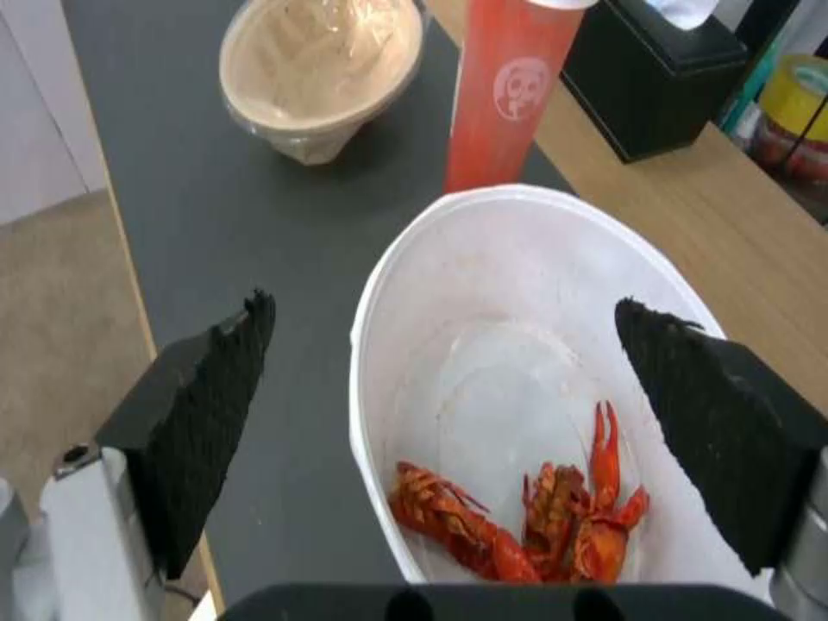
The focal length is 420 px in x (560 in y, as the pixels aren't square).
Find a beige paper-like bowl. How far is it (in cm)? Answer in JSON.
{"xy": [309, 67], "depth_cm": 41.9}
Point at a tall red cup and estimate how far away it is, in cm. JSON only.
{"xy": [518, 40], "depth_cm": 25.5}
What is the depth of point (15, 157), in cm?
112.0
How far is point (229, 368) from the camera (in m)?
0.097
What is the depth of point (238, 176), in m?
0.375
